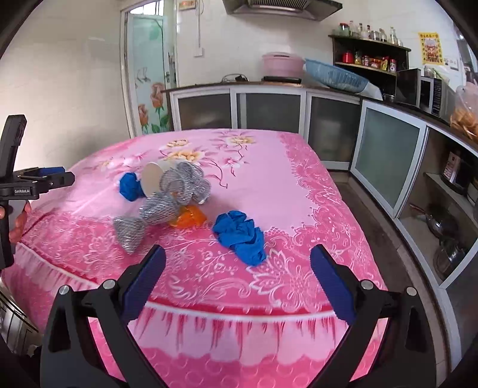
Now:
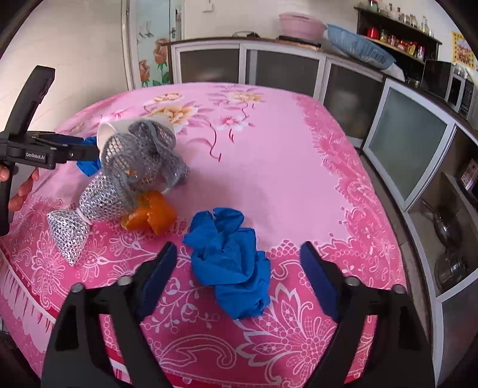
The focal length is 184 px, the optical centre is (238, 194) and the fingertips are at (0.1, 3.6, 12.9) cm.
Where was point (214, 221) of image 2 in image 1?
[230, 217]
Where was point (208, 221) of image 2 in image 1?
[226, 217]
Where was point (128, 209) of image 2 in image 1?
[176, 215]
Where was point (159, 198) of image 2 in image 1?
[195, 208]
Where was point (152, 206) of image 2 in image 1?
[192, 211]
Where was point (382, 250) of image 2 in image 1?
[343, 229]
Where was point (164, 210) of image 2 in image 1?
[199, 213]
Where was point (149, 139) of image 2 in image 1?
[190, 174]
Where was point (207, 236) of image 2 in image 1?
[227, 224]
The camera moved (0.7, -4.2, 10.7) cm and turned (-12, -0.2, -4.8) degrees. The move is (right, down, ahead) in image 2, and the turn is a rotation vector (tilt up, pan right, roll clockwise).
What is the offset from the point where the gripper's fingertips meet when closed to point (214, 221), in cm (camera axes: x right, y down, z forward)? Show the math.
Match in image 1: (230, 217)
Lens distortion: small
Without the rotation = (230, 217) rotated by (12, 0.2, 4.8) degrees = (230, 178)
Shift in y = 178 - 221 = -43 px
Pixels from centre = 178 - 194 = -16 px
Depth = (focal length · move down - pixels from centre · move ahead) / shift = (184 · (-4.2) - (-16) · 10.7) / (-43) = (-772.8 - (-171.2)) / (-43) = -601.6 / (-43) = 14.0 cm
Right of the camera = (x - centre x) · depth / focal length = (214 - 238) · 14.0 / 184 = -1.8 cm
Down from the camera = (y - centre y) · depth / focal length = (221 - 194) · 14.0 / 184 = 2.1 cm
From the fingertips = (right, down, depth) - fingertips = (-1.8, 2.1, 14.0) - (0.1, 3.6, 12.9) = (-1.9, -1.5, 1.1) cm
Would closing now pinch that exact spot? maybe
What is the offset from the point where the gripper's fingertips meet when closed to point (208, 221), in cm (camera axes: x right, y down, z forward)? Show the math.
Match in image 1: (226, 217)
Lens distortion: small
Without the rotation = (226, 217) rotated by (12, 0.2, 4.8) degrees = (226, 177)
Shift in y = 177 - 221 = -44 px
Pixels from centre = 177 - 194 = -17 px
Depth = (focal length · move down - pixels from centre · move ahead) / shift = (184 · (-4.2) - (-17) · 10.7) / (-44) = (-772.8 - (-181.9)) / (-44) = -590.9 / (-44) = 13.4 cm
Right of the camera = (x - centre x) · depth / focal length = (208 - 238) · 13.4 / 184 = -2.2 cm
Down from the camera = (y - centre y) · depth / focal length = (221 - 194) · 13.4 / 184 = 2.0 cm
From the fingertips = (right, down, depth) - fingertips = (-2.2, 2.0, 13.4) - (0.1, 3.6, 12.9) = (-2.3, -1.6, 0.5) cm
Would closing now pinch that exact spot? maybe
